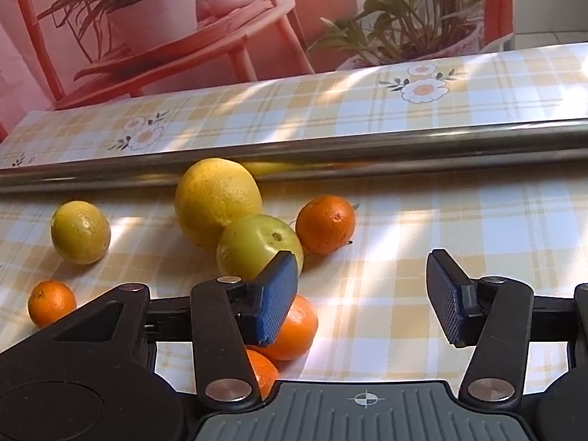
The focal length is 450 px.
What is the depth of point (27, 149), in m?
0.451
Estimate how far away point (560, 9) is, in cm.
123.7
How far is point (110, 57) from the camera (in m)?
0.603
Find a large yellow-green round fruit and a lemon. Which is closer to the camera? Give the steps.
Large yellow-green round fruit: at (253, 239), depth: about 22.3 cm
Lemon: at (217, 191), depth: about 24.9 cm
Depths: 22.3 < 24.9
Closer to the camera: large yellow-green round fruit
